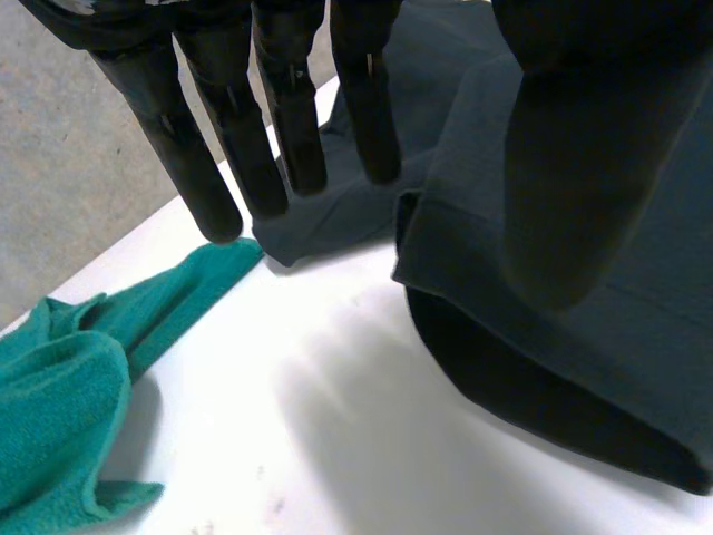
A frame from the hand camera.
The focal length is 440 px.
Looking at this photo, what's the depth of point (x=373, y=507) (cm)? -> 18.0
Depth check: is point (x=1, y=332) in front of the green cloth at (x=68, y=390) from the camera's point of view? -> no
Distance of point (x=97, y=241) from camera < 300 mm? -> no
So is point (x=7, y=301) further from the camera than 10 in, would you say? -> yes
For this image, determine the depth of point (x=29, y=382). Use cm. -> 27.6
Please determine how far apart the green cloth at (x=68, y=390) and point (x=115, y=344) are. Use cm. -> 3.6
